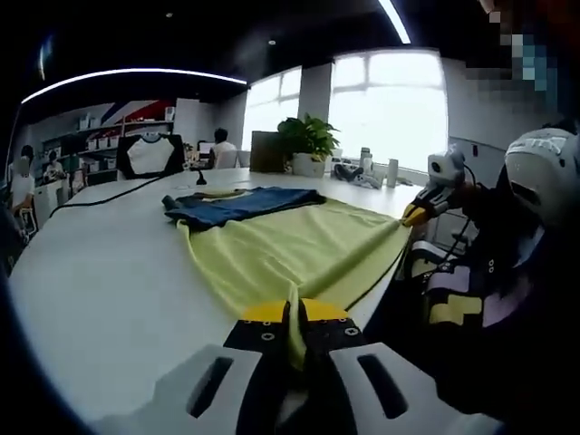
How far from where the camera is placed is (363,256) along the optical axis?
0.19 m

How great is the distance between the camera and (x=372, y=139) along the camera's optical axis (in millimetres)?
2345

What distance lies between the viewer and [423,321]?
13.0 centimetres

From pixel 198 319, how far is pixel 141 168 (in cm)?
114.9

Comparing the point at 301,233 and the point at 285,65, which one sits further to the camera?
the point at 285,65

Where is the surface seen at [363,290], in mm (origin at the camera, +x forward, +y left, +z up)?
(141, -55, -62)

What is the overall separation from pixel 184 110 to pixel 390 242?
5.73 meters

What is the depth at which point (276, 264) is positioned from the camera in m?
0.16

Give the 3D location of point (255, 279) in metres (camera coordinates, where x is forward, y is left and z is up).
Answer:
(0.142, 0.033, -0.051)

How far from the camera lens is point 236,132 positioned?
4.37 m

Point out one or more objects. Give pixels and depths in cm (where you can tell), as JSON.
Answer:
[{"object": "white panel", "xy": [149, 154], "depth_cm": 85.9}, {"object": "white counter", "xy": [100, 272]}, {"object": "potted plant", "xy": [308, 140], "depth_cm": 101.0}, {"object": "garment", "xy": [290, 249], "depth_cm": 19.8}]

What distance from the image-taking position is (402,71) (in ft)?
5.70

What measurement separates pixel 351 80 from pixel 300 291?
3124 millimetres

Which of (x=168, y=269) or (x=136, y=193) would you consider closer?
(x=168, y=269)

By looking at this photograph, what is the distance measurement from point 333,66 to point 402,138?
164.5 centimetres

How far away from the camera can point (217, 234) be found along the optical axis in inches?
8.63

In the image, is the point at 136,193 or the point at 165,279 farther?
the point at 136,193

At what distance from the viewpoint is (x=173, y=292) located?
0.12 meters
